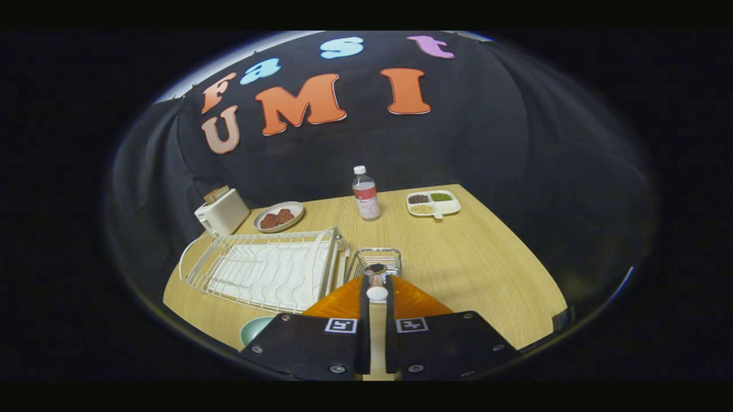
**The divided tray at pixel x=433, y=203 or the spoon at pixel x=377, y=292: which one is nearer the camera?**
the spoon

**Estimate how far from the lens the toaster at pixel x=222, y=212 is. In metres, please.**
0.550m

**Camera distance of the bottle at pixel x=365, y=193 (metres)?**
0.499m

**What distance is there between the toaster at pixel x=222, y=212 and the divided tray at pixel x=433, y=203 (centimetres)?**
76.2cm

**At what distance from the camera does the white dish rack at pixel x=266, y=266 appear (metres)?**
0.422m

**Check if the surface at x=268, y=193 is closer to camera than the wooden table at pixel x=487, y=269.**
no

